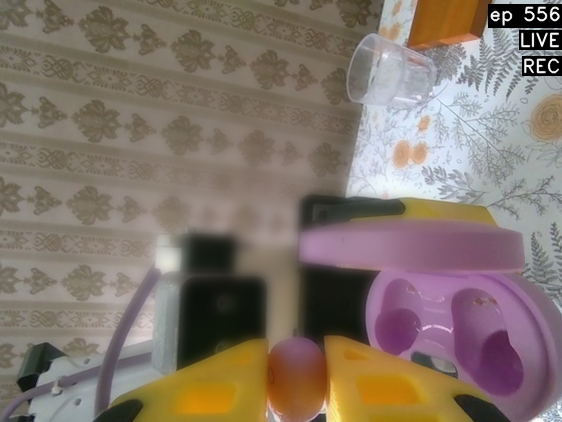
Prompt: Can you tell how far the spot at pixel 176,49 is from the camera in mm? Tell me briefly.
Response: The depth is 621 millimetres.

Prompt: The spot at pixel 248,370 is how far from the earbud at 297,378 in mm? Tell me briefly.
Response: About 16 millimetres apart.

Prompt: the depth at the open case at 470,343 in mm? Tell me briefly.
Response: Depth: 94 millimetres.

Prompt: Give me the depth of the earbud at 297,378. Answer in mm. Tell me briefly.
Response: 84 millimetres from the camera.

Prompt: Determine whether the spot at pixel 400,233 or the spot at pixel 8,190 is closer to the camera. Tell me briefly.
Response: Closer: the spot at pixel 400,233

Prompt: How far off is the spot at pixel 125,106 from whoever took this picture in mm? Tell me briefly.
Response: Its depth is about 620 millimetres.

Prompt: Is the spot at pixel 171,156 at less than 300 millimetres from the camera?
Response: no

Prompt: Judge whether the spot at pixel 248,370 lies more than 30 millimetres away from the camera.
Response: yes

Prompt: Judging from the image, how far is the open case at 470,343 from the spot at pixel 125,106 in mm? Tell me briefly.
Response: They're about 643 millimetres apart.

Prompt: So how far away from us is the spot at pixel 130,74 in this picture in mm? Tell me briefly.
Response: Around 611 millimetres.

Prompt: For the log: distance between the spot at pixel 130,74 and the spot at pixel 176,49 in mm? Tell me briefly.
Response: Approximately 87 millimetres.

